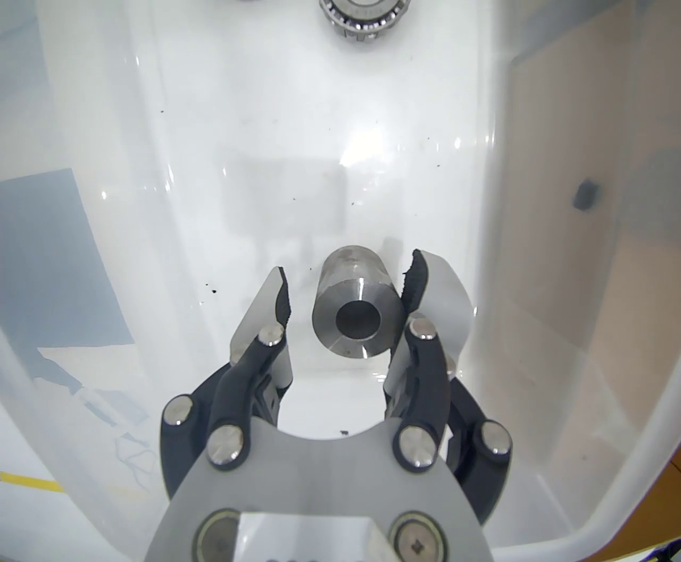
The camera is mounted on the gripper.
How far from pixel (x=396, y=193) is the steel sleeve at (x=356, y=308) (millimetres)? About 68 millimetres.
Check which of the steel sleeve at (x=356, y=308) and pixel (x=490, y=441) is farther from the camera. The steel sleeve at (x=356, y=308).
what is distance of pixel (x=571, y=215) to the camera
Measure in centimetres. About 8.6 centimetres.
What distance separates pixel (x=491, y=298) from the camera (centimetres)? About 14.0 centimetres.
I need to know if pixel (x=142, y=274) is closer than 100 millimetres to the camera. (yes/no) No.
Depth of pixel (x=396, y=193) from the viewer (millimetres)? About 131 millimetres.
